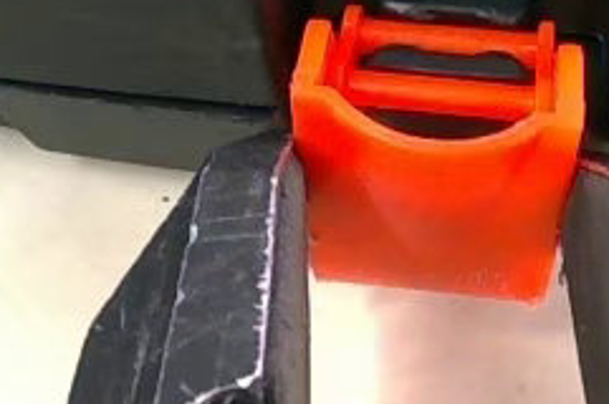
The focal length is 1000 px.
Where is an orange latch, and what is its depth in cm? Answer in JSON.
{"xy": [410, 210], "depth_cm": 9.4}
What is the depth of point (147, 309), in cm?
6.7
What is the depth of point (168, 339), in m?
0.064
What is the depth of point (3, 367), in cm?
12.9
